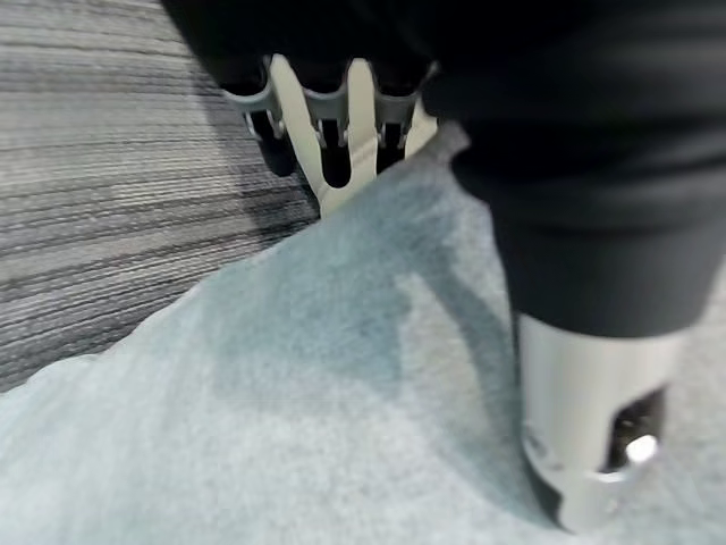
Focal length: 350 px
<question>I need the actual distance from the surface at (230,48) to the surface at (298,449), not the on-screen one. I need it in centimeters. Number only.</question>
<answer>9.9</answer>
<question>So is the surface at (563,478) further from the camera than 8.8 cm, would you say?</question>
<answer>Nope</answer>
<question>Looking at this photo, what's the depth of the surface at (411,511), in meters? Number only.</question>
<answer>0.074</answer>
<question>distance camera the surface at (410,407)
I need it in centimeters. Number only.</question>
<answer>8.9</answer>
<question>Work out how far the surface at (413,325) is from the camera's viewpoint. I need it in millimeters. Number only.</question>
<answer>95</answer>
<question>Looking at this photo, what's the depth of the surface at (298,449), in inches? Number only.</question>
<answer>3.6</answer>
